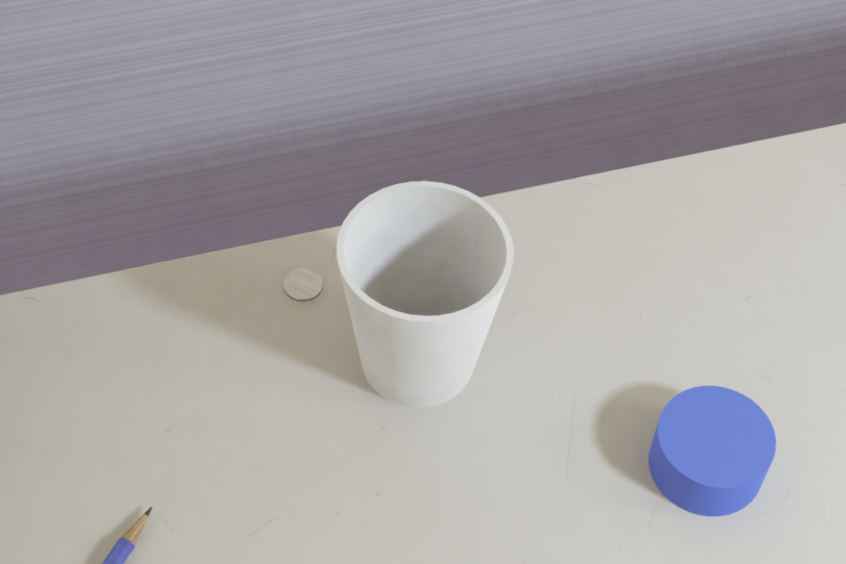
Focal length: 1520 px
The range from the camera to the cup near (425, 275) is 717 millimeters.
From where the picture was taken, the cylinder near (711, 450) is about 671 millimeters away.
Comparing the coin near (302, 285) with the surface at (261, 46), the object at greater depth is the surface at (261, 46).
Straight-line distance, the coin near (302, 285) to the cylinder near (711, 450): 214 millimeters.
